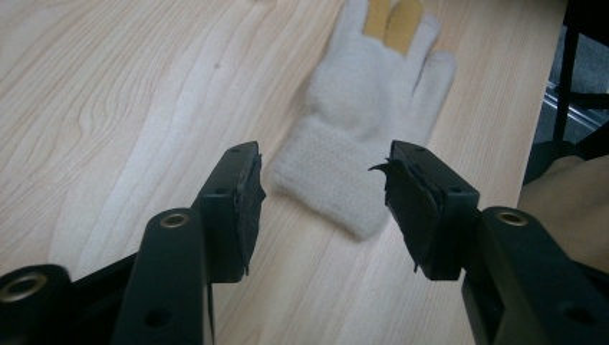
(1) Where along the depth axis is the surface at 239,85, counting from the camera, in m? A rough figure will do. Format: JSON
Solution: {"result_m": 0.22}
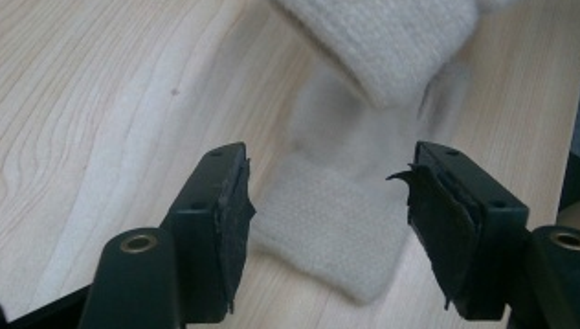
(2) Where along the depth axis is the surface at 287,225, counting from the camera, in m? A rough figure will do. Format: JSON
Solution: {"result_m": 0.21}
